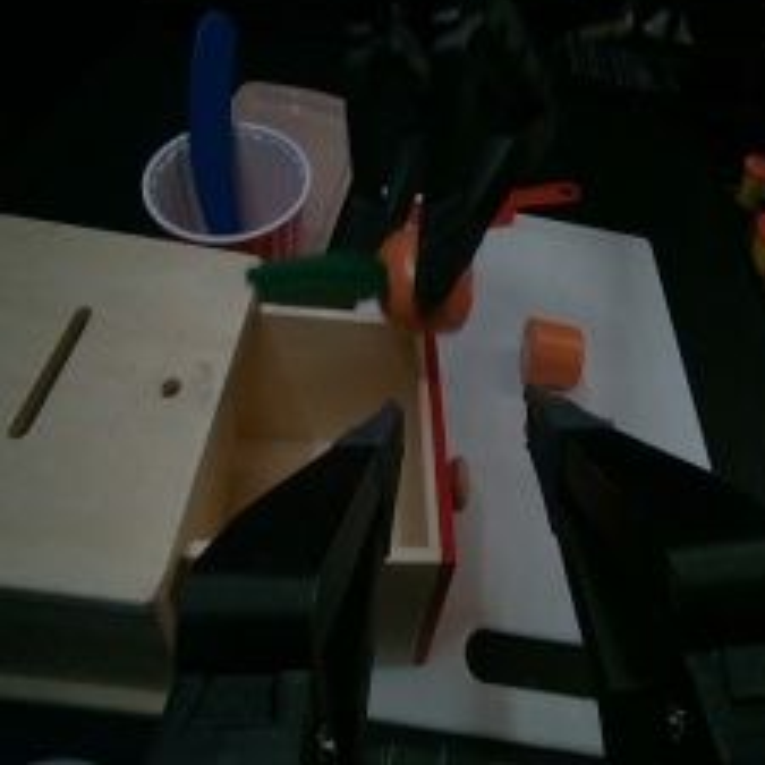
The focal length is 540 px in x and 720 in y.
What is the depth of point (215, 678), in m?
0.070
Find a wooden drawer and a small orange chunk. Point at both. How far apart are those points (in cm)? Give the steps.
Wooden drawer: pixel (120, 372), depth ≈ 21.5 cm
Small orange chunk: pixel (555, 348), depth ≈ 33.1 cm
Offset across the image ≈ 20.2 cm
Depth offset = 33.1 − 21.5 = 11.6 cm
Total distance = √(offset across the image² + depth offset²) = √(20.2² + 11.6²) = 23.3 cm
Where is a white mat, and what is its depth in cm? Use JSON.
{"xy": [630, 406], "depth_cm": 35.2}
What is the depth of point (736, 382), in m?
0.375
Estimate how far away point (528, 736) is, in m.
0.240
